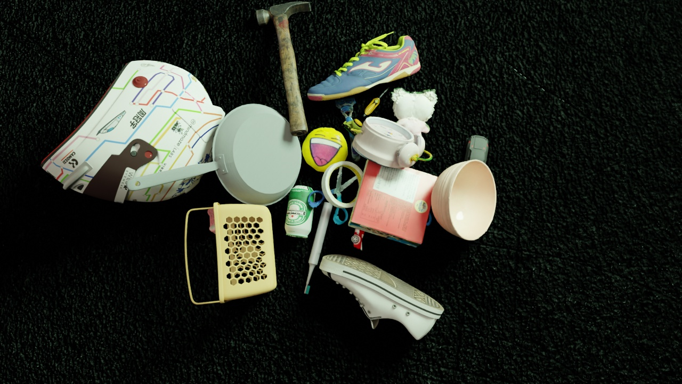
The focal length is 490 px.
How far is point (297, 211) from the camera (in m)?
0.96
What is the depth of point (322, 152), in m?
0.99
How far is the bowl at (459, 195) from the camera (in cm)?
93.3
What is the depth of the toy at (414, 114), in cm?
100.6
